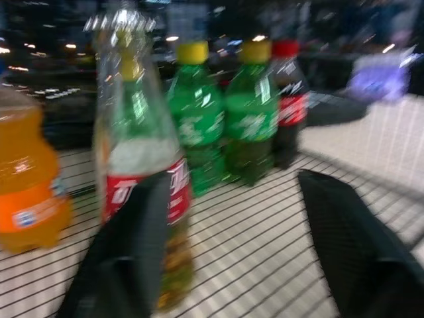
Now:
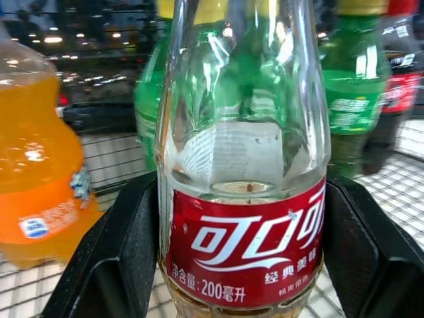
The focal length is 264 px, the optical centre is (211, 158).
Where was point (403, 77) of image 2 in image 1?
[292, 99]
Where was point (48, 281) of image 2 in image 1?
[33, 262]
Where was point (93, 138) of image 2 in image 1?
[60, 152]
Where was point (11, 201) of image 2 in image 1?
[8, 200]
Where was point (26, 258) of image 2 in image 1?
[17, 244]
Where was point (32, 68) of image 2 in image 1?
[21, 107]
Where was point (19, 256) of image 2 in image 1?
[10, 244]
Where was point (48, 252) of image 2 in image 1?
[33, 239]
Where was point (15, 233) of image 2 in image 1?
[9, 225]
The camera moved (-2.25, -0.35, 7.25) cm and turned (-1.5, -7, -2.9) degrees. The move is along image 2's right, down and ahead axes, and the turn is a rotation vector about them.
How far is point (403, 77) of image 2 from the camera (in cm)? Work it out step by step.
In image 1: (292, 99)
Lens distortion: small
With the camera's turn undone = (292, 99) rotated by (1.5, 7, 2.9) degrees = (333, 94)
Shift in x = 333 − 403 = -70 px
Pixels from centre = 333 − 211 = 122 px
Depth = (focal length × move right − pixels from centre × move ahead) / shift = (264 × (-2.25) − 122 × 7.25) / (-70) = (-594 − 884.5) / (-70) = -1478.5 / (-70) = 21.1 cm
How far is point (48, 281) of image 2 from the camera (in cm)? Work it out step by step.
In image 1: (33, 262)
Lens distortion: small
With the camera's turn undone = (33, 262) rotated by (1.5, 7, 2.9) degrees = (74, 240)
Shift in y = 240 − 281 = -41 px
Pixels from centre = 240 − 158 = 82 px
Depth = (focal length × move down − pixels from centre × move ahead) / shift = (264 × (-0.35) − 82 × 7.25) / (-41) = (-92.4 − 594.5) / (-41) = -686.9 / (-41) = 16.8 cm
